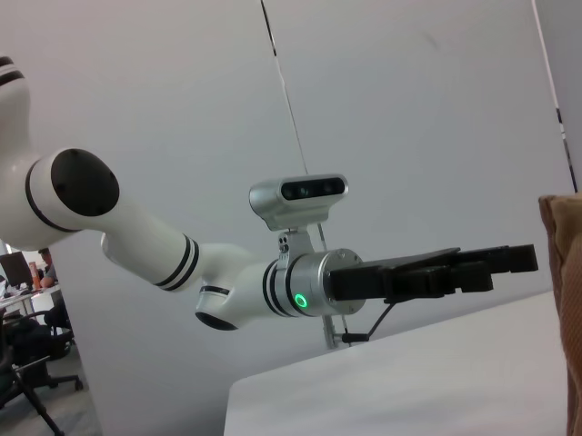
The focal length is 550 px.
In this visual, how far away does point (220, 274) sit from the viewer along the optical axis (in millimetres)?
596

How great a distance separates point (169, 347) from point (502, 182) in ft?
1.90

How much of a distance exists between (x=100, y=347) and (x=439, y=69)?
2.200ft

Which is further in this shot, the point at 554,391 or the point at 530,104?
the point at 530,104

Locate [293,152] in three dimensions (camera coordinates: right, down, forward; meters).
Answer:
(-0.006, -0.104, 0.851)

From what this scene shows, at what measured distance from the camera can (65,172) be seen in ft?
1.50

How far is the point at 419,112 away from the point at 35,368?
367.5 cm

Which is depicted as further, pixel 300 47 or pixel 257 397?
pixel 300 47

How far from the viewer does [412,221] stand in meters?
0.87

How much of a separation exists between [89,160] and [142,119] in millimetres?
376

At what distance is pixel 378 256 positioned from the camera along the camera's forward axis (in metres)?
0.87

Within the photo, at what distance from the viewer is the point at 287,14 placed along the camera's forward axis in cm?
84.1

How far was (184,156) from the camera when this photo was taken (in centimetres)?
83.8

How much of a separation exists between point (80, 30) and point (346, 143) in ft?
1.41

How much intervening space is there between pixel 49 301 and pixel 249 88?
4.45m

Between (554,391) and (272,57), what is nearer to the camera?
(554,391)

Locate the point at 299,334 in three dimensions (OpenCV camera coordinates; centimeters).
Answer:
(0.4, 18.0, 85.7)

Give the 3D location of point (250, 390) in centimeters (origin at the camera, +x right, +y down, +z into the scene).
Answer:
(-6.4, 23.6, 76.3)

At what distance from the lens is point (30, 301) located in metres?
4.60

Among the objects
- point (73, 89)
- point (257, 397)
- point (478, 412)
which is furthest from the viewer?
point (73, 89)

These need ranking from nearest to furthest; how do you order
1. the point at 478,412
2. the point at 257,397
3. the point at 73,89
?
the point at 478,412 < the point at 257,397 < the point at 73,89

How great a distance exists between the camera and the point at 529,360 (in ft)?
2.07

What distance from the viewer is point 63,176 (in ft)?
1.50
